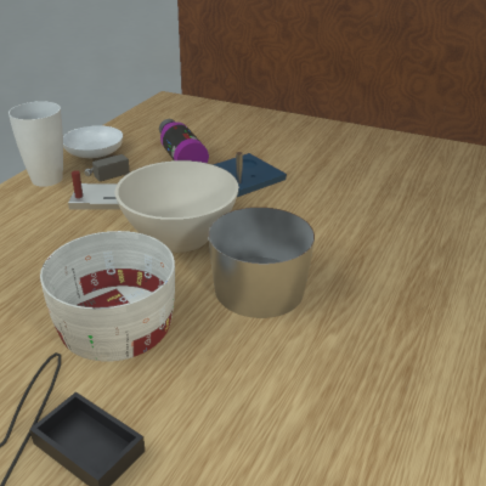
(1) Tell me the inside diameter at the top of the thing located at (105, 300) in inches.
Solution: Approx. 4.6 in.
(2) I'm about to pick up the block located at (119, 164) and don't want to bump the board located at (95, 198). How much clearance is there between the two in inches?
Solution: Approx. 0.9 in.
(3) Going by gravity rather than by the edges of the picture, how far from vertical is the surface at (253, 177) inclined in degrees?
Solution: Approx. 89°.
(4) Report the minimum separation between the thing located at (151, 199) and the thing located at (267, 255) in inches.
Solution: Approx. 0.7 in.
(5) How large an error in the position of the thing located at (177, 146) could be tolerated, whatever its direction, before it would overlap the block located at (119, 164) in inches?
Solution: Approx. 2.4 in.
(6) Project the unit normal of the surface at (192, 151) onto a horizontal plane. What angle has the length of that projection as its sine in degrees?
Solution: Approx. 89°.
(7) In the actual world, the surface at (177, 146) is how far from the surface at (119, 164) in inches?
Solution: Approx. 3.3 in.
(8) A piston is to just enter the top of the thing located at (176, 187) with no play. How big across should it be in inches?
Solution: Approx. 5.1 in.
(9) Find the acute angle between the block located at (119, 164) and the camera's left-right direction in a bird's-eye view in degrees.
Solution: Approx. 35°.
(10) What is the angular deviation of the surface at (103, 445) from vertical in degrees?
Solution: Approx. 90°.
